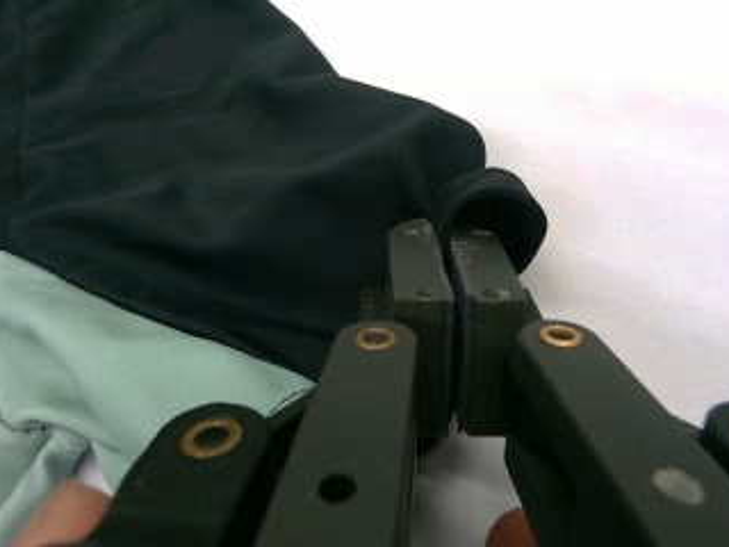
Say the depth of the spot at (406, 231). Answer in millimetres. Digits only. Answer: 98
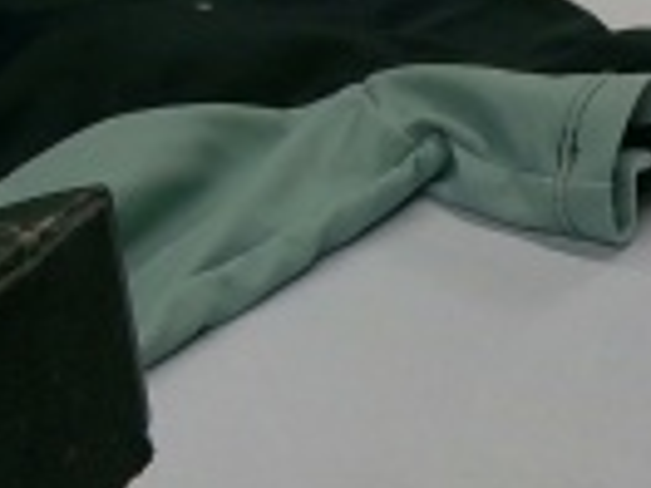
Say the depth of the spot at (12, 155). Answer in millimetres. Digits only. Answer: 308
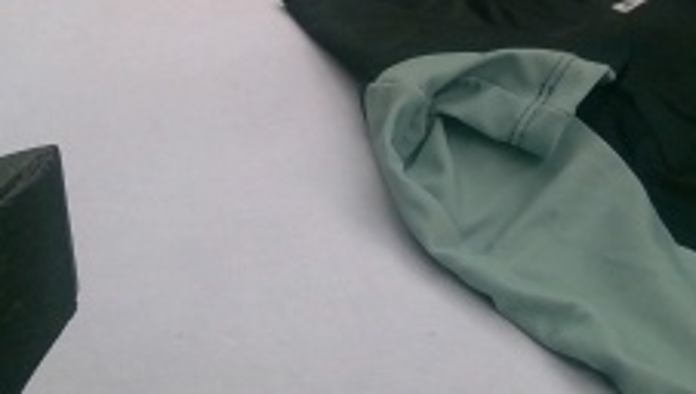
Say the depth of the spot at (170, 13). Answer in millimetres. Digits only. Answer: 363
